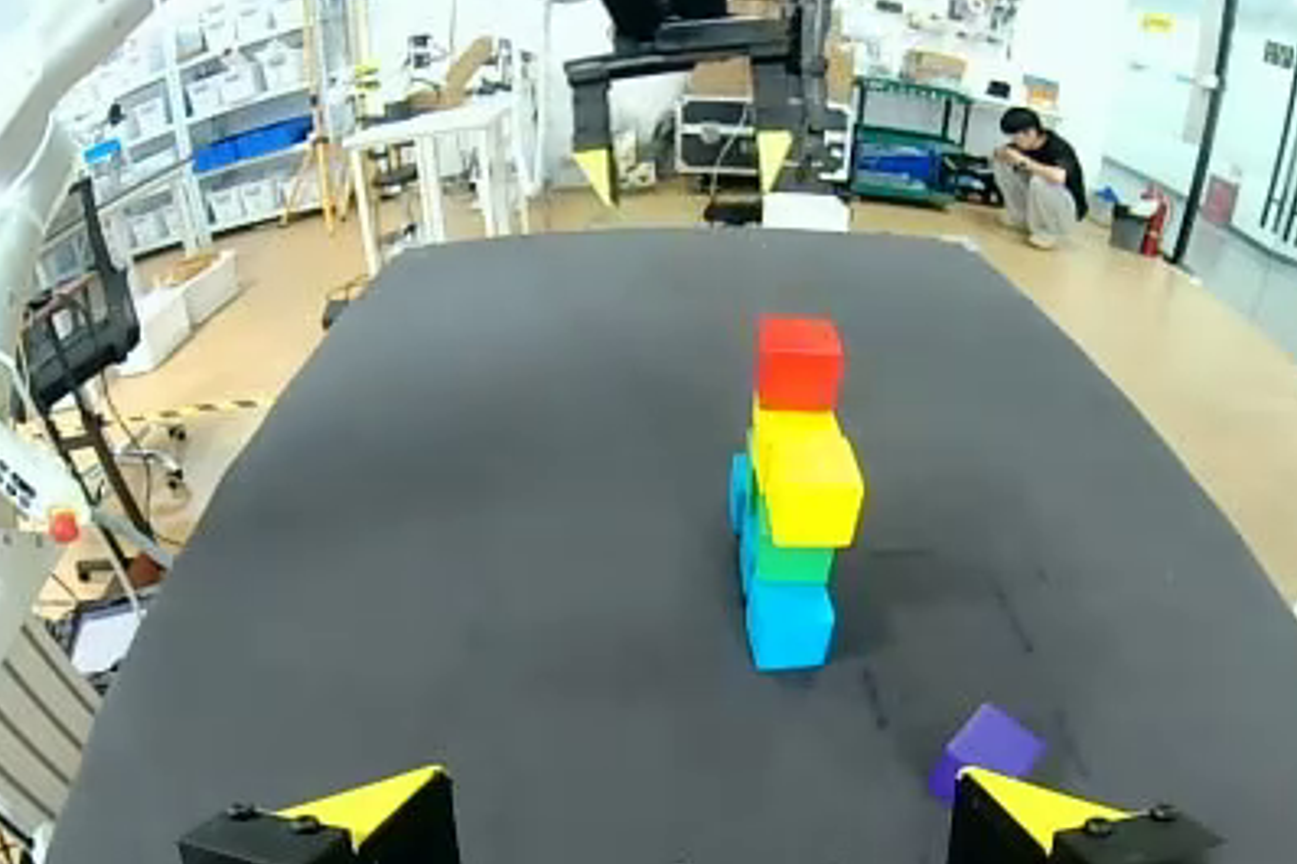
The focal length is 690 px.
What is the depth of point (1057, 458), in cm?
42.4
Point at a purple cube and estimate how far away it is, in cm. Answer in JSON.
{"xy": [992, 741], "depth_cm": 23.2}
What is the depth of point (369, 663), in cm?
27.9
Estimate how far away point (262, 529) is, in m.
0.338
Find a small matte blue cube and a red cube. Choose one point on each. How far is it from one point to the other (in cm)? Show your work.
Small matte blue cube: pixel (790, 617), depth ≈ 27.6 cm
Red cube: pixel (796, 347), depth ≈ 26.2 cm
Difference in the image plane ≈ 10.7 cm
Depth difference = 27.6 − 26.2 = 1.4 cm
Straight-line distance = √(difference in the image plane² + depth difference²) = √(10.7² + 1.4²) = 10.8 cm
